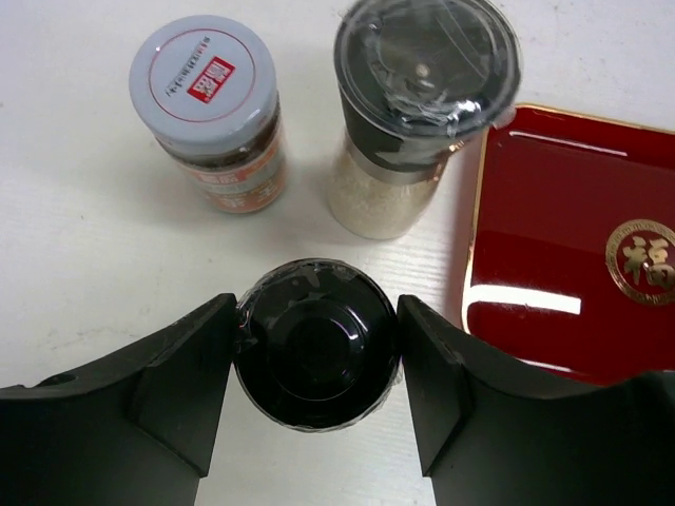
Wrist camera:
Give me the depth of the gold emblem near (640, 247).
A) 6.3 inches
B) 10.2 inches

B

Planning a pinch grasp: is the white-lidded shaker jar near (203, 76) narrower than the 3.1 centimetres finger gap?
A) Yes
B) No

B

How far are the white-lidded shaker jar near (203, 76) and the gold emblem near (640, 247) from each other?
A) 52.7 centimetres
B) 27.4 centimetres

B

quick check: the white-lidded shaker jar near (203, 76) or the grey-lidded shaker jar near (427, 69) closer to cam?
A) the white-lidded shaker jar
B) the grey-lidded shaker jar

B

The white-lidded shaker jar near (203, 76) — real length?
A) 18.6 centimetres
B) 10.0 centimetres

B

